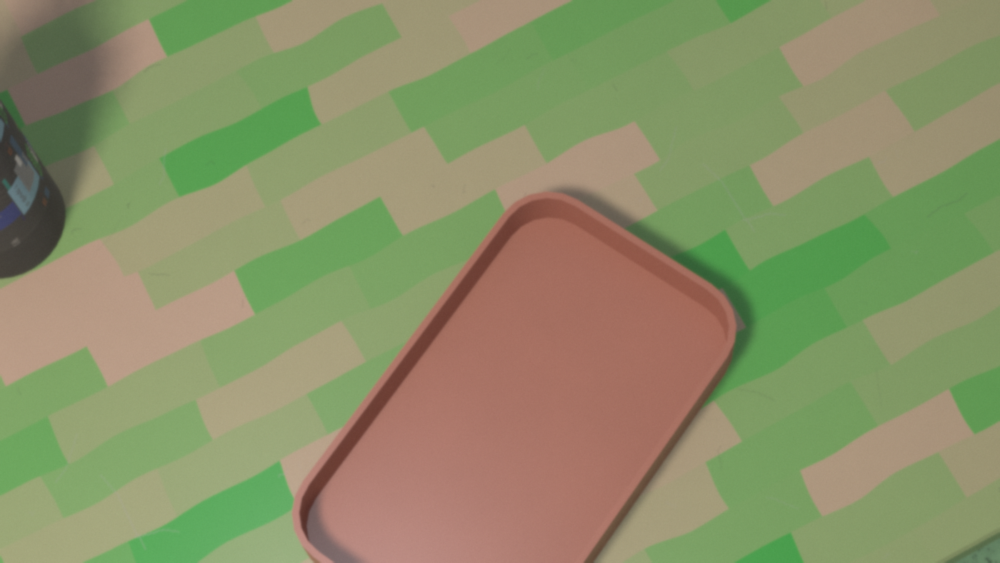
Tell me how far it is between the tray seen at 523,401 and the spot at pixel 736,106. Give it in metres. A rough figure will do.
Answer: 0.2
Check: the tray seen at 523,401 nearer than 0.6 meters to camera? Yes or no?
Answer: no
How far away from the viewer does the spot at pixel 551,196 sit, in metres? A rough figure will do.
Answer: 1.2
